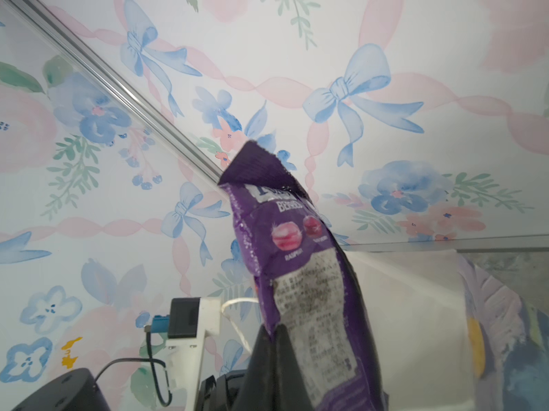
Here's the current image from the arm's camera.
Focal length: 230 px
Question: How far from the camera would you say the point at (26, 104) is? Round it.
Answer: Close to 17 in.

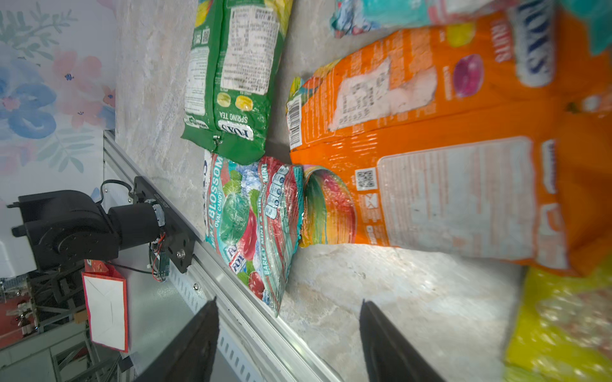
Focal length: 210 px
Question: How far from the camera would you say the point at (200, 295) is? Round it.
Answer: Close to 12 in.

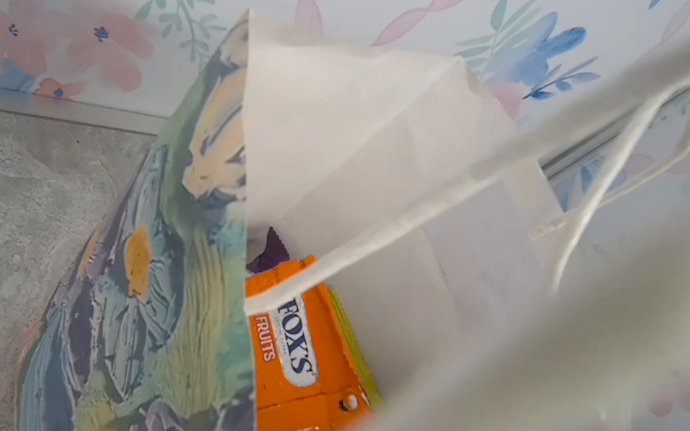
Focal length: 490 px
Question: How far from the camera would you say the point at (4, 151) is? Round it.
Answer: Close to 13 in.

